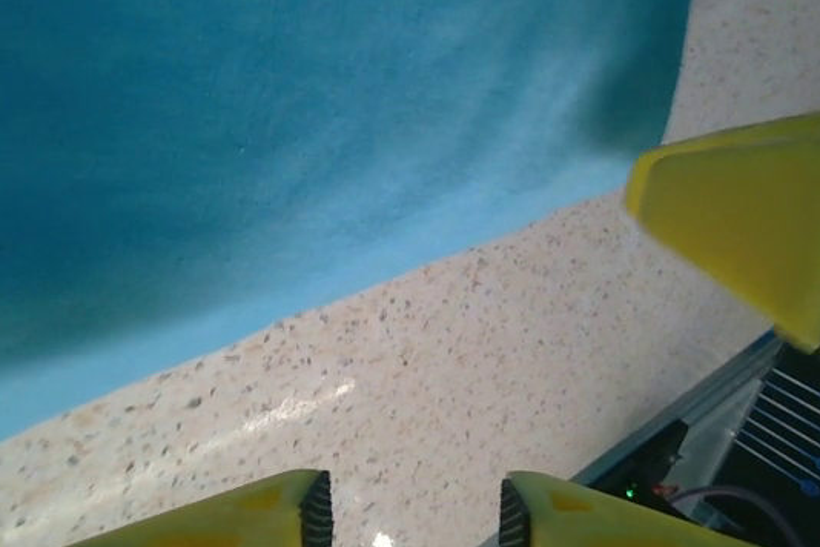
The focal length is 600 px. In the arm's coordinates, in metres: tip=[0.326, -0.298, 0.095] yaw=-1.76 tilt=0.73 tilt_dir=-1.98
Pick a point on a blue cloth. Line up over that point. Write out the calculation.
Blue cloth: at (198, 126)
Going straight down, the gripper lands at: (208, 288)
Error right in the image ≈ 0.006 m
Error up in the image ≈ 0.038 m
Image right, in the arm's axes = (cos(yaw), sin(yaw)) = (cos(-1.76), sin(-1.76)) = (-0.188, -0.982)
Image up, in the arm's axes = (-sin(yaw), cos(yaw)) = (0.982, -0.188)
Move = error right × image right + error up × image up = 0.006 × (-0.188, -0.982) + 0.038 × (0.982, -0.188) = (0.036, -0.013) m
Goal = tip + move = (0.326, -0.298) + (0.036, -0.013) = (0.362, -0.311) m
Distance to move = √(0.036² + (-0.013)²) = 0.038 m
Lined up to begin with (within 0.02 m)? 0.038 ≥ 0.02, so no
